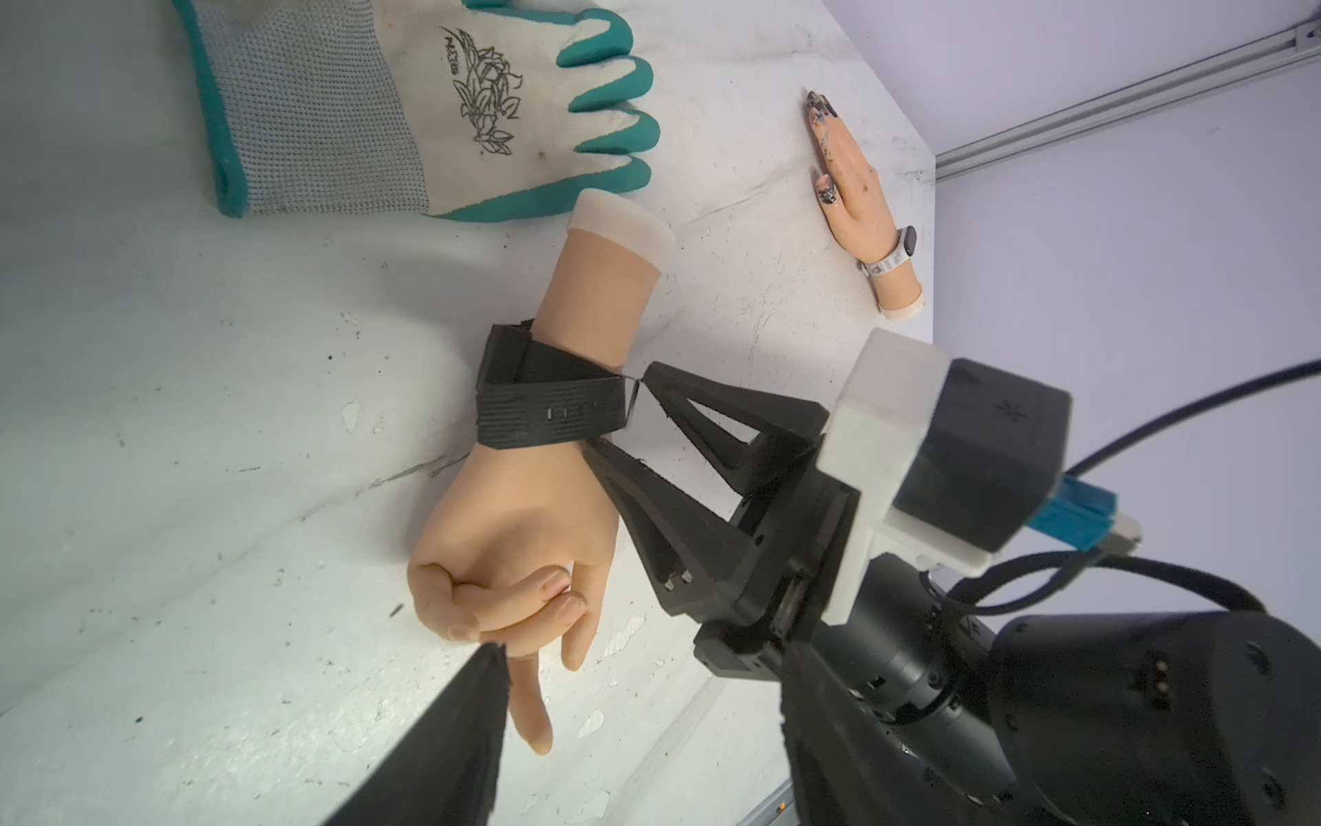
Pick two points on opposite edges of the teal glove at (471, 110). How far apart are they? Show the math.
Actual size ≈ 18.8 cm
Endpoints: (203, 110), (634, 110)
Size in pixels = 634 - 203 = 431 px
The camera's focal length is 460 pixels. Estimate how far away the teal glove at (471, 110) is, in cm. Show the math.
Depth = focal length * actual size / size in pixels = 460 * 18.8 / 431 = 20.1 cm
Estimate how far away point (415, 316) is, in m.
0.21
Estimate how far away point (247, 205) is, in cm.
16.4
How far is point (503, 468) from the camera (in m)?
0.20
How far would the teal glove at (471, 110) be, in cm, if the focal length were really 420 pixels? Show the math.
Depth = focal length * actual size / size in pixels = 420 * 18.8 / 431 = 18.3 cm
